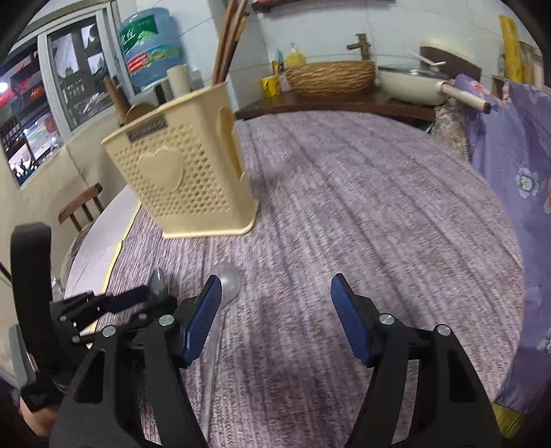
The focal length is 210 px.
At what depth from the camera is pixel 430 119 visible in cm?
48.7

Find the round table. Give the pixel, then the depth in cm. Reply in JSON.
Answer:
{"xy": [396, 214], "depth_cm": 20.6}

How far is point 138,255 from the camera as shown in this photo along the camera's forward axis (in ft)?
0.810

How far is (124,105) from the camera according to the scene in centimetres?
18.4

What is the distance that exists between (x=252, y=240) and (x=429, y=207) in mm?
208

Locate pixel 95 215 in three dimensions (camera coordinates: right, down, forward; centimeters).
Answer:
(-75.7, -3.1, 65.4)

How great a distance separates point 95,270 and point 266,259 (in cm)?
28.3

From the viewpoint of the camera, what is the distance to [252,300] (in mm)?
171

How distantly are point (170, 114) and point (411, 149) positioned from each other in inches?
14.33

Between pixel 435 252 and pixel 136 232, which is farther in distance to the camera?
pixel 136 232

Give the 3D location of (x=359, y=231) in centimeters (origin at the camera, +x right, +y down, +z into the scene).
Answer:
(8.4, 0.8, 20.2)

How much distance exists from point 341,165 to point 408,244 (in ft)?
0.543

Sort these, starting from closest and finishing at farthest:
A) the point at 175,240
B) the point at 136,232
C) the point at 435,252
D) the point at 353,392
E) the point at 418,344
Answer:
the point at 418,344
the point at 353,392
the point at 435,252
the point at 175,240
the point at 136,232

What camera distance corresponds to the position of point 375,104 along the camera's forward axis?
0.552 m

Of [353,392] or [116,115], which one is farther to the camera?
[116,115]

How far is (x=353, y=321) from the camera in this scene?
8.1 centimetres

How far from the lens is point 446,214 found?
18.6 centimetres

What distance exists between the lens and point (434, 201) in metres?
0.204
